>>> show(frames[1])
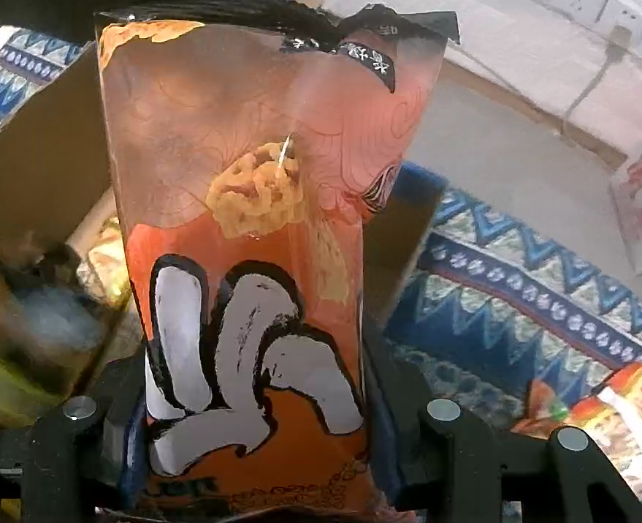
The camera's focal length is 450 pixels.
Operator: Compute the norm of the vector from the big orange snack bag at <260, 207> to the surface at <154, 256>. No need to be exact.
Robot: 2cm.
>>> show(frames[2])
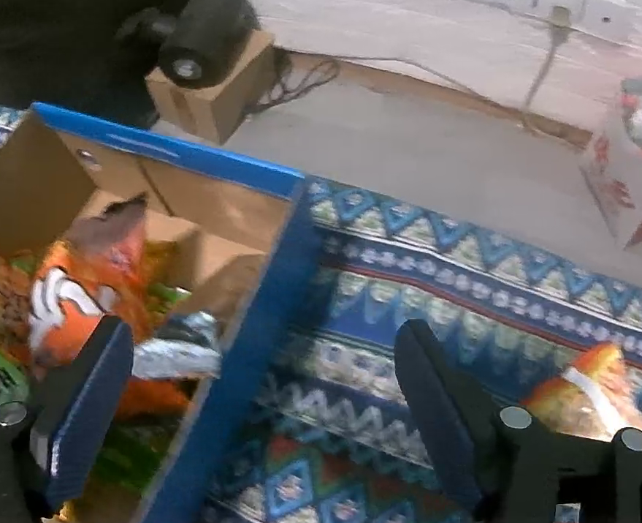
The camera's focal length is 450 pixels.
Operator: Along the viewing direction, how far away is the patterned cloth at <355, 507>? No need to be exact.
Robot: 25cm.
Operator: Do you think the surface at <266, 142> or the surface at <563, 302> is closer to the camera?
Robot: The surface at <563, 302>.
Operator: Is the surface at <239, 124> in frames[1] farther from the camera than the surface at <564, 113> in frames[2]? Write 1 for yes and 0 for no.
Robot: 0
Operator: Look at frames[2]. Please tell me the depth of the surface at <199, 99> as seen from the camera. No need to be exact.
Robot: 78cm.
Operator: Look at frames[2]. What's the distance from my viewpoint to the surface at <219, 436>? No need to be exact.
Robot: 24cm.
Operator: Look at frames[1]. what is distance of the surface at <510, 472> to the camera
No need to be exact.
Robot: 7cm.
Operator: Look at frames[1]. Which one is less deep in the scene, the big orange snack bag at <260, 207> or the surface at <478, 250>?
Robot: The big orange snack bag at <260, 207>.
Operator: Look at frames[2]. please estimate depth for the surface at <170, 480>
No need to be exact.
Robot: 18cm.
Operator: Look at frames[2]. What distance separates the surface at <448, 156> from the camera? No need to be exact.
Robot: 83cm.
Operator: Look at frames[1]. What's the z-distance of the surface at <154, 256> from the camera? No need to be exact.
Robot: 9cm.
